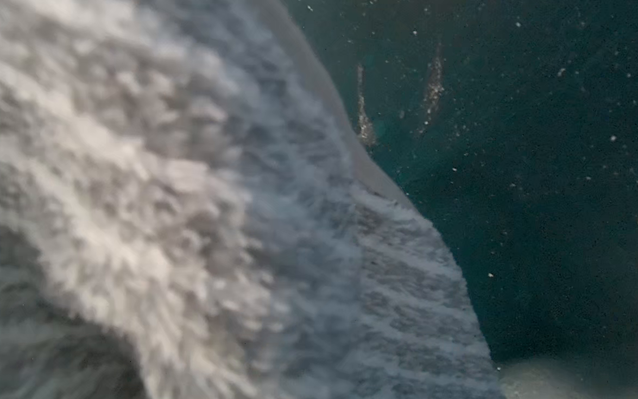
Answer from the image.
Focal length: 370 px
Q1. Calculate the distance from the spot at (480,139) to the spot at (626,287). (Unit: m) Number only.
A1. 0.094

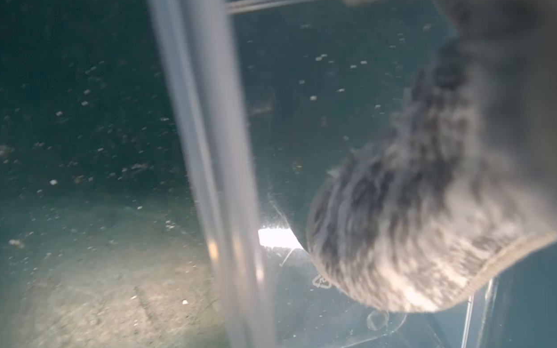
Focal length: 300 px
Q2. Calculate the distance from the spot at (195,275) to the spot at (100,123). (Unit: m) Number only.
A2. 0.090

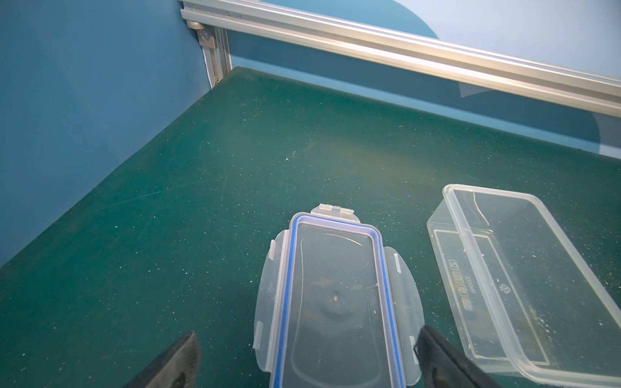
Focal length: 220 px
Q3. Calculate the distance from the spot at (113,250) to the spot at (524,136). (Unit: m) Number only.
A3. 0.564

